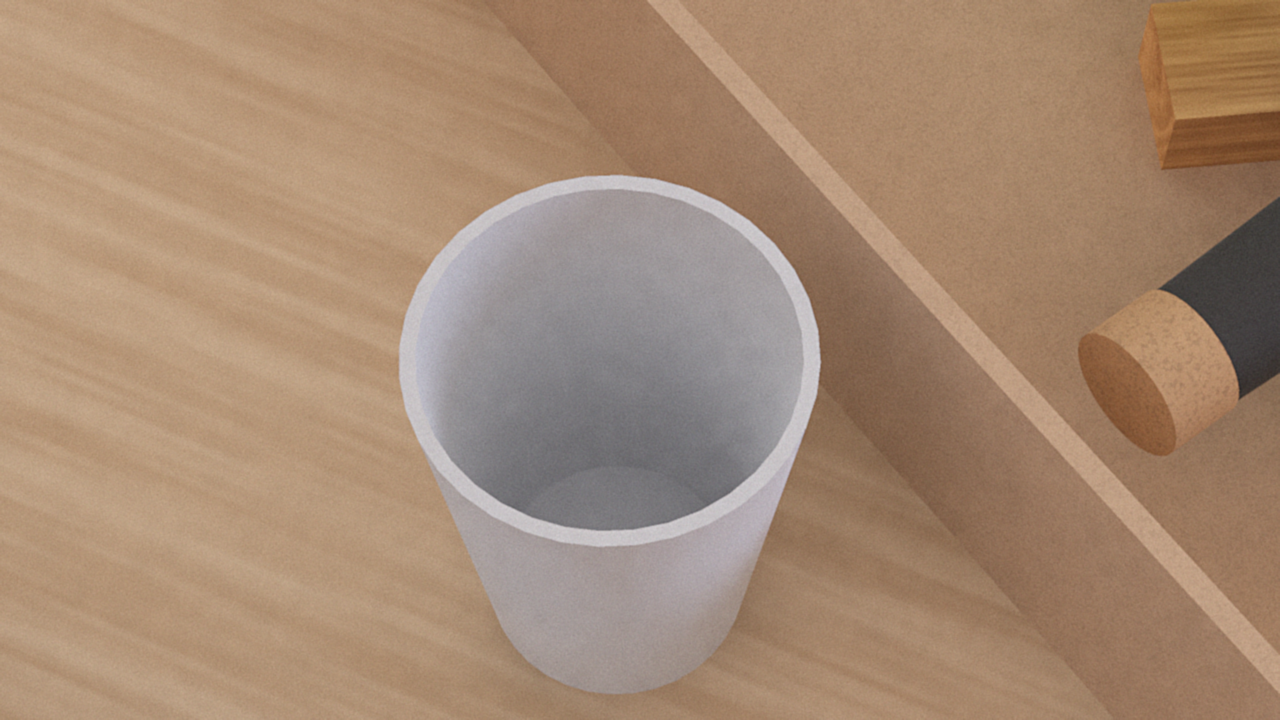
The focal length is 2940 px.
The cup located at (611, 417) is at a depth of 62.3 cm.
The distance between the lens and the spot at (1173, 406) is 59.2 cm.
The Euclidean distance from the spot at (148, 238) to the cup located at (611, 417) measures 12.3 cm.
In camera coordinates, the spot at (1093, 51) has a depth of 69.1 cm.
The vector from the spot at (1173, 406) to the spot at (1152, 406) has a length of 0.6 cm.
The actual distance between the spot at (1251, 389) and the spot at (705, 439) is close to 11.3 cm.
